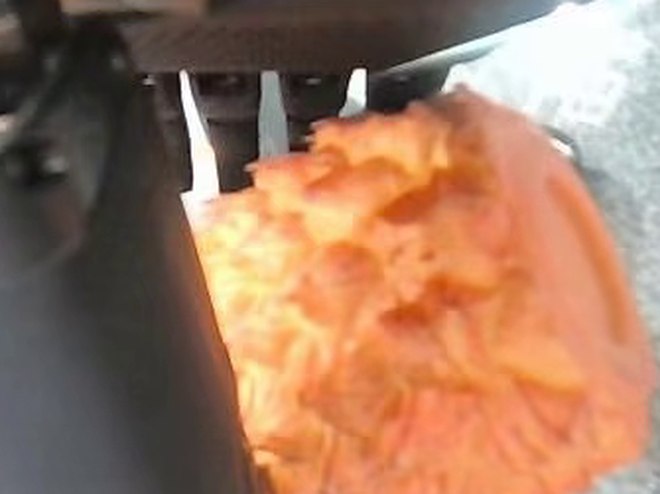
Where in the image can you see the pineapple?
[416,315]

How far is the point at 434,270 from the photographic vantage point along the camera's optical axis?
10.4 centimetres

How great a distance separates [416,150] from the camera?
111mm

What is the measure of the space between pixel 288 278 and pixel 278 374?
17mm

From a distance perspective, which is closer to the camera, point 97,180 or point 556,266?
point 97,180

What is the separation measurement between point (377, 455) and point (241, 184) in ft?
0.19

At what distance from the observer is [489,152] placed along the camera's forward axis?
4.53 inches

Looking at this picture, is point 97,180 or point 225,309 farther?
point 225,309

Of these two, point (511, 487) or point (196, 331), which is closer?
point (196, 331)

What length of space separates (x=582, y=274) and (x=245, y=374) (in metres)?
0.07

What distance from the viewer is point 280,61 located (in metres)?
0.07

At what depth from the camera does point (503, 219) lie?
10.9 centimetres

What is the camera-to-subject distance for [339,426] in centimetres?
9.9

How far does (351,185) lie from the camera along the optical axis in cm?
10.8

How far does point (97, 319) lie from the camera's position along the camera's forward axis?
0.05 meters

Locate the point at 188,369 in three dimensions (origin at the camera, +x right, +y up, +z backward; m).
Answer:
(-0.015, -0.013, -0.063)

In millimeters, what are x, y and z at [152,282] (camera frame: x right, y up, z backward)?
(-18, -3, -57)

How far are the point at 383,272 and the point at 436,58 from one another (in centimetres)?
3.7
